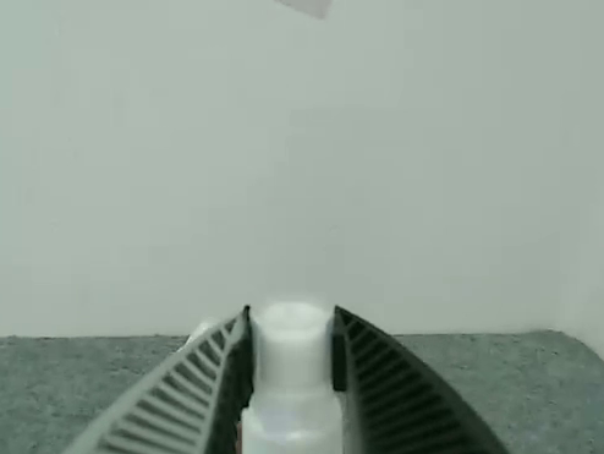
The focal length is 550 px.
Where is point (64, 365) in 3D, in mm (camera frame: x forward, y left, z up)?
(443, 186, -108)

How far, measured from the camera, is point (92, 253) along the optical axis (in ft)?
1.631

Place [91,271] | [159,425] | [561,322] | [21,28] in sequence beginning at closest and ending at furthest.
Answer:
[159,425]
[21,28]
[91,271]
[561,322]

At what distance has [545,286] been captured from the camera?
690mm

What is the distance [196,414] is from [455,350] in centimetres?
53.3

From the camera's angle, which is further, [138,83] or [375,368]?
[138,83]

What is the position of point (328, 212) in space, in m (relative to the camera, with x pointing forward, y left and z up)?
(0.550, -0.026, 0.015)

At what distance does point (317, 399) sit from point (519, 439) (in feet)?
1.373

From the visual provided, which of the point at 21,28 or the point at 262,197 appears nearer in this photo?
the point at 21,28

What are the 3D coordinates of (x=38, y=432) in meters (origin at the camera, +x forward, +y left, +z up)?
(0.379, 0.177, -0.138)

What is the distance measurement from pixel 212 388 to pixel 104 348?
411mm

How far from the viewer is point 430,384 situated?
9.3 cm

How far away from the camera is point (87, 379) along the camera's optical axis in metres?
0.436

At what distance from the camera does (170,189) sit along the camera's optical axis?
1.622 ft

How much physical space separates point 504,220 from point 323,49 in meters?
0.293

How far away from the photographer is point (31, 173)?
45.1 centimetres

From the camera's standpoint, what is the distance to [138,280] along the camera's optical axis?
52.2 centimetres

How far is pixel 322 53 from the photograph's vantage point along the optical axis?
482mm

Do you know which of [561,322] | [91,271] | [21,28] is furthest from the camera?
[561,322]

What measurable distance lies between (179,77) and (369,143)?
18.5 cm

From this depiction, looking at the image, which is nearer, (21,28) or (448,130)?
(21,28)

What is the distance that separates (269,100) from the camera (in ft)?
1.593

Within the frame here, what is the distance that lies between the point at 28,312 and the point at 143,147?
180 mm
